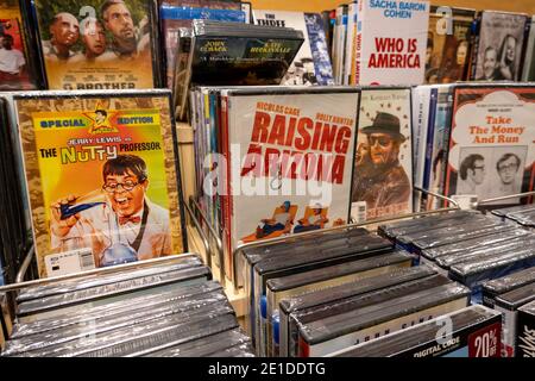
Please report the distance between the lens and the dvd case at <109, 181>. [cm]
46.8 centimeters
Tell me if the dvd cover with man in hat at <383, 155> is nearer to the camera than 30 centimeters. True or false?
false
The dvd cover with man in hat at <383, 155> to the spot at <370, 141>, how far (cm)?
2.3 centimeters
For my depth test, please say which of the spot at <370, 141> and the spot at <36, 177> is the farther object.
the spot at <370, 141>
